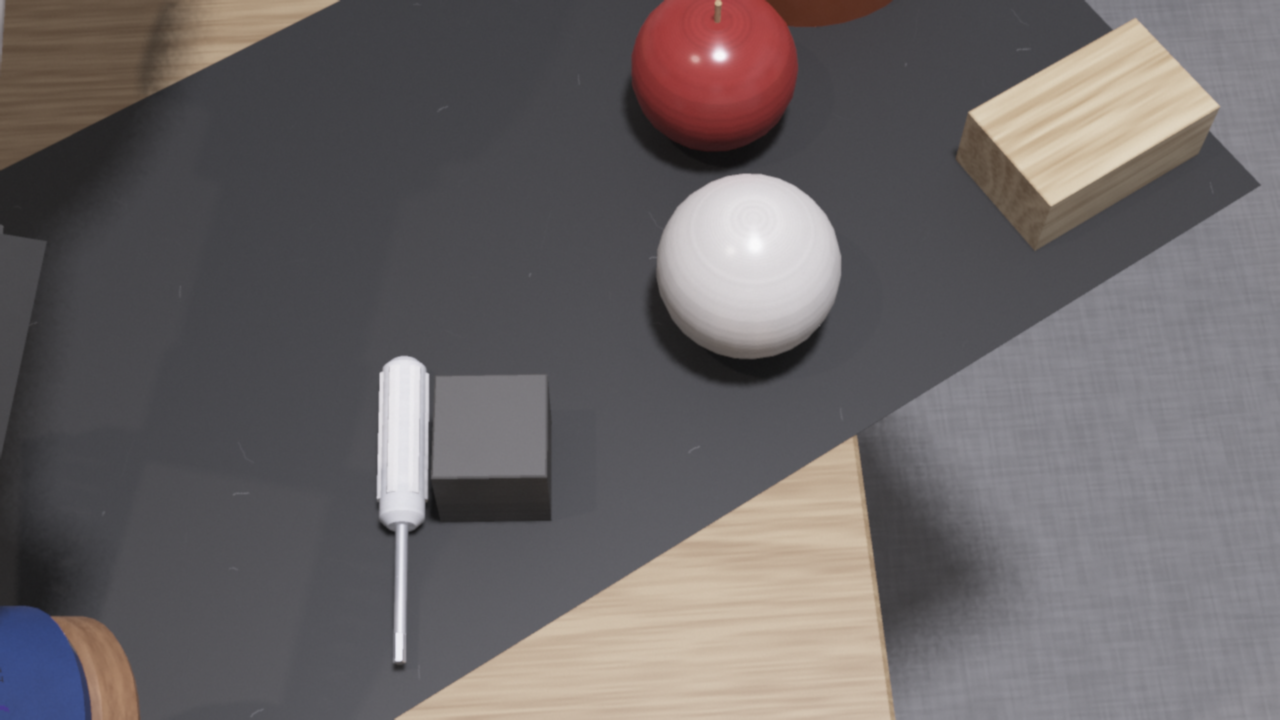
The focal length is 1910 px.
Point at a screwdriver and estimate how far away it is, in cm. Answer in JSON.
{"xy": [402, 470], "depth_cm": 67.1}
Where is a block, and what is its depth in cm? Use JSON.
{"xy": [492, 448], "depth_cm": 65.0}
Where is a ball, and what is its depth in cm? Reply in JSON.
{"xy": [748, 266], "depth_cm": 65.7}
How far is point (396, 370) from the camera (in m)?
0.69
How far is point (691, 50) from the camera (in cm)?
70.7
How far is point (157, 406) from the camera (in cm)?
70.1
